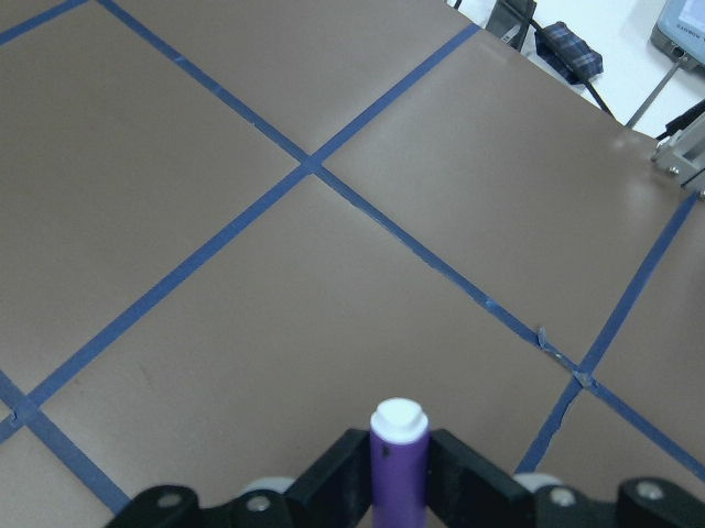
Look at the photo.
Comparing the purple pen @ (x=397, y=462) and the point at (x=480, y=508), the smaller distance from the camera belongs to the point at (x=480, y=508).
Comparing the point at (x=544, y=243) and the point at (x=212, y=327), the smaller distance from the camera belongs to the point at (x=212, y=327).
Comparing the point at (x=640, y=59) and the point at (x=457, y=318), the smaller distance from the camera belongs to the point at (x=457, y=318).
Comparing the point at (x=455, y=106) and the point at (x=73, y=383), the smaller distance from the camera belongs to the point at (x=73, y=383).
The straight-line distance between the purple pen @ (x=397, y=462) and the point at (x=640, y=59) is sixty-seven centimetres.
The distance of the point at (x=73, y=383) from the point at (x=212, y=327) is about eight centimetres.
